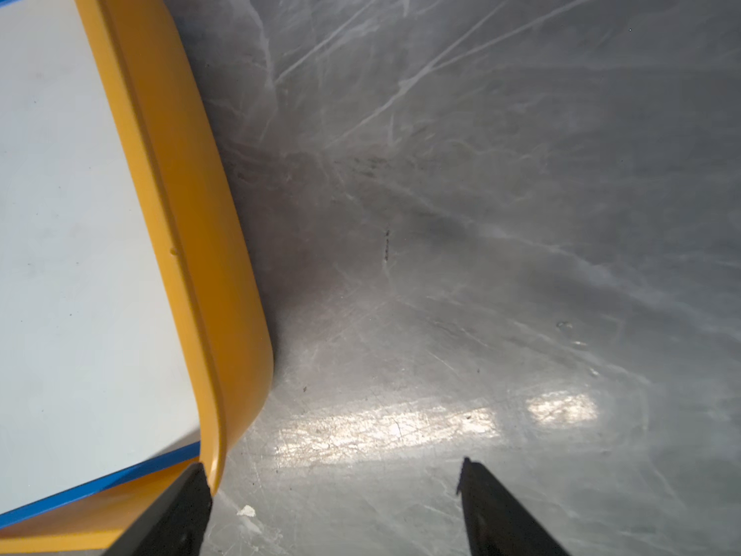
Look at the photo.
The off-center distance of the whiteboard at pixel [29, 379] from the gripper centerline is 15cm to the left.
The fingertips would draw level with the whiteboard at pixel [29, 379] after a forward move of 7cm.
